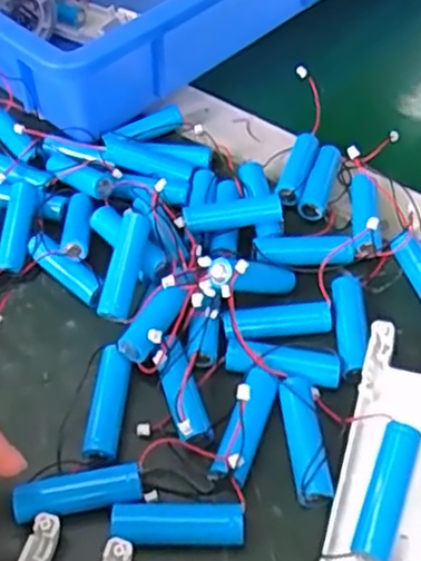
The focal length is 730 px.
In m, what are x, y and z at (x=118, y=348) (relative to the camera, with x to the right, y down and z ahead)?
(-0.041, 0.029, 0.329)

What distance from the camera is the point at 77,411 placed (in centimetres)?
32.9

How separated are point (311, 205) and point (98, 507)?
0.587 ft

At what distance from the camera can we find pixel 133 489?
0.995ft

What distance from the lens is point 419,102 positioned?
0.662 meters

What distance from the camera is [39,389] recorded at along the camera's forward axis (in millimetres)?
343

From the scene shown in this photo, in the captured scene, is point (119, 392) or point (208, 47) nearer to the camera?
point (119, 392)

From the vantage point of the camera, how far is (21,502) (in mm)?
297

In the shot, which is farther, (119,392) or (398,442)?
(119,392)

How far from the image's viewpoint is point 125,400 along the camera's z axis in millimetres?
332

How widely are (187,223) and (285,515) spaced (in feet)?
0.460

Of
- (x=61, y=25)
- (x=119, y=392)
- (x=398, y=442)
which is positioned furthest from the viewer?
(x=61, y=25)

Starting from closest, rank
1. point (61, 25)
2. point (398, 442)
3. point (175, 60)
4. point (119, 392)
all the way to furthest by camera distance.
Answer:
point (398, 442) < point (119, 392) < point (175, 60) < point (61, 25)

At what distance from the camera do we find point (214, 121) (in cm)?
44.8

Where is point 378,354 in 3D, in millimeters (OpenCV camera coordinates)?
(71, 30, 325)

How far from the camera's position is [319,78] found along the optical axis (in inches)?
25.08

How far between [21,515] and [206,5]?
0.280 m

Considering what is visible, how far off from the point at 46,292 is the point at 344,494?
17.0 cm

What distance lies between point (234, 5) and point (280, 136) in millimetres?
85

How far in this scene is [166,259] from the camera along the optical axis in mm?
357

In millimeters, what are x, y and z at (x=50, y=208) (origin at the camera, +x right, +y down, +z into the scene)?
(-87, -40, 393)

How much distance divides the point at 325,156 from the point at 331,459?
171 millimetres
